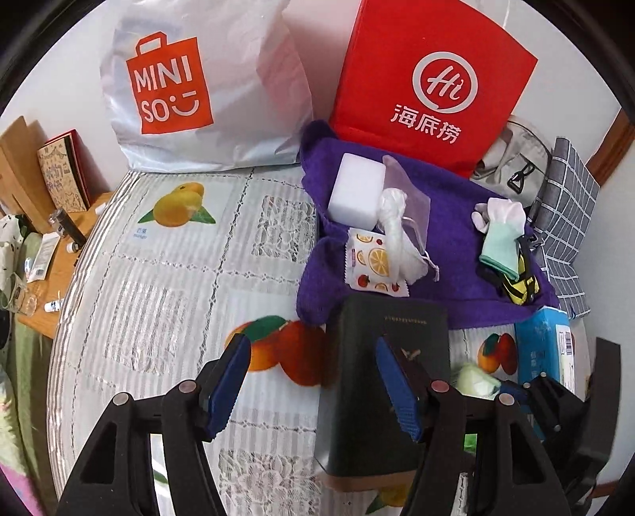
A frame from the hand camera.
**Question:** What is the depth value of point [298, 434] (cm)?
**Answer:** 15.5 cm from the camera.

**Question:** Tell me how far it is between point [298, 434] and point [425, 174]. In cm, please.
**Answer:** It comes to 33.5 cm.

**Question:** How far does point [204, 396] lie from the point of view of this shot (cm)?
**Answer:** Approximately 6.8 cm.

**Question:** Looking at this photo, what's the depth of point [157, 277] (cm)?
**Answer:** 18.8 cm or so.

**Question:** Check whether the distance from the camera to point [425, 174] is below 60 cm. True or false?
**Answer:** true

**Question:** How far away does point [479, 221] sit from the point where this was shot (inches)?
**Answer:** Its depth is about 10.8 in.

